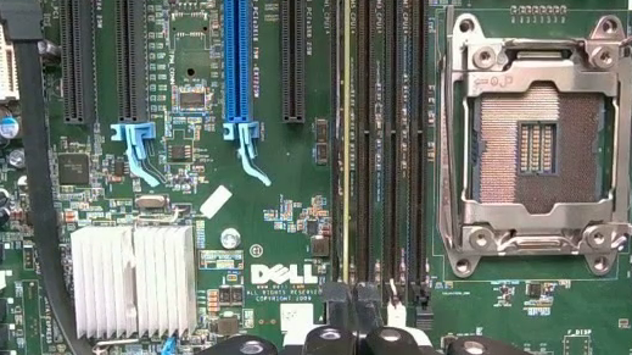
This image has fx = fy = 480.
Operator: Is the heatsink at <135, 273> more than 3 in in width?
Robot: nope
